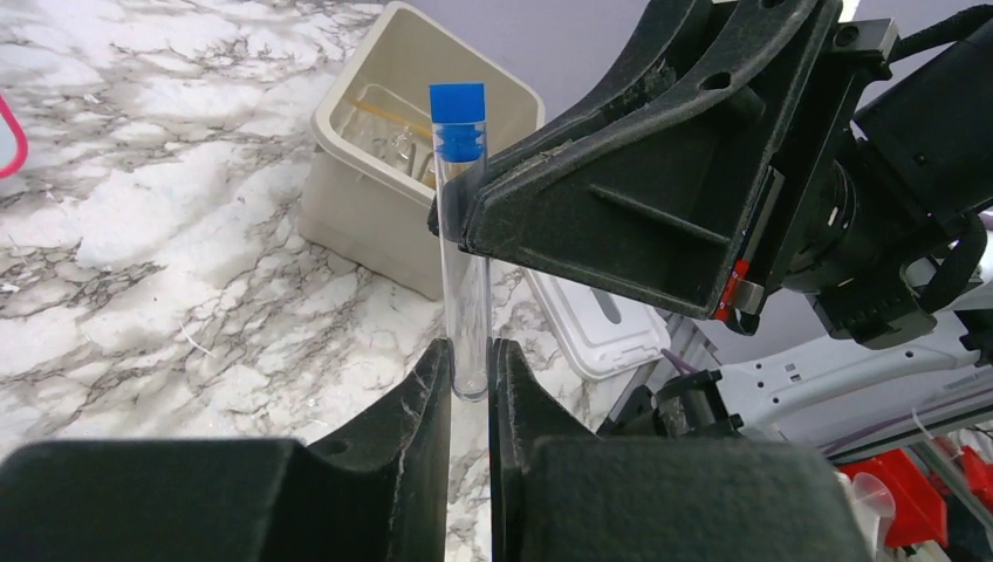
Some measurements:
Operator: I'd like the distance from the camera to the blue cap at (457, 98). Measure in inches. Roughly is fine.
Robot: 4 inches.
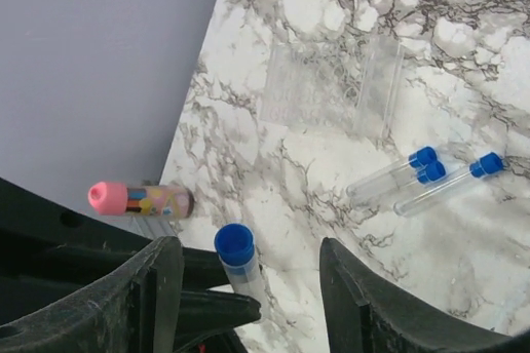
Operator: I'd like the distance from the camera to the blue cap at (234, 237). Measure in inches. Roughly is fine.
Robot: 6 inches.
